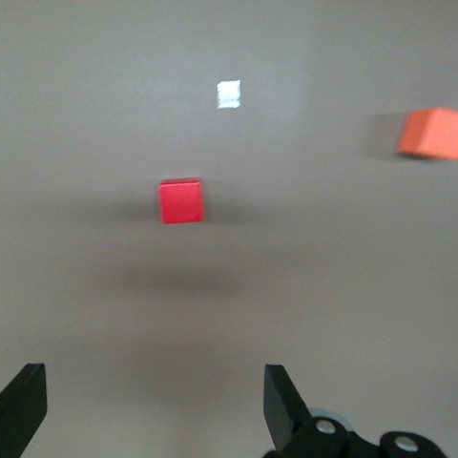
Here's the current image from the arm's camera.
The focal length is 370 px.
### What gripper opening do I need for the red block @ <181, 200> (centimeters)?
5.1 cm

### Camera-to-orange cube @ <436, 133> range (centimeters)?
40.6 cm

